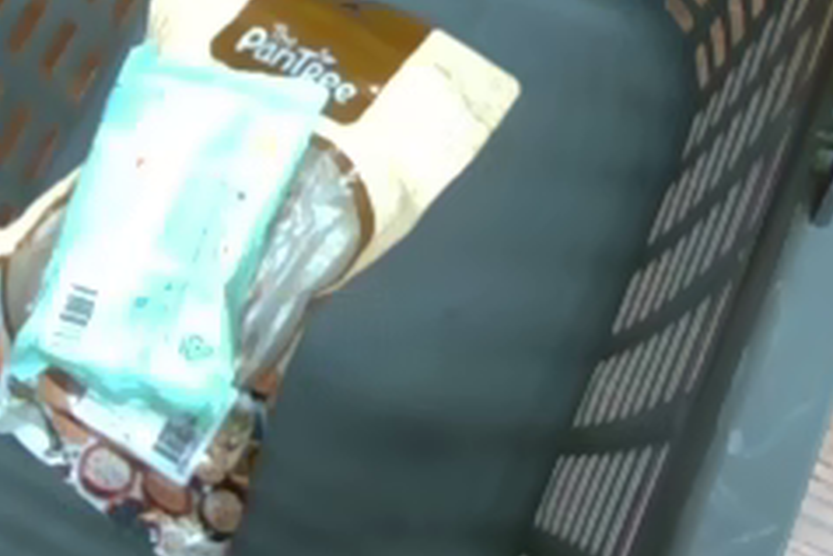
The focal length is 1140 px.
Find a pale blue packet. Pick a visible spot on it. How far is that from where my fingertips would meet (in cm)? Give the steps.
Where the fingertips would meet: pixel (438, 540), depth ≈ 9.5 cm
Pale blue packet: pixel (208, 124), depth ≈ 42.0 cm
Ahead = object depth − fingertip depth = 42.0 − 9.5 = 32.5 cm
Right of the fingertips ≈ -8.8 cm
Down from the fingertips ≈ -3.9 cm
Straight-line distance = √(ahead² + right² + down²) = √(32.5² + (-8.8)² + (-3.9)²) = 33.9 cm
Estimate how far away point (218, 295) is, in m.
0.394
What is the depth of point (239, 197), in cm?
40.8
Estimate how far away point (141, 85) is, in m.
0.432
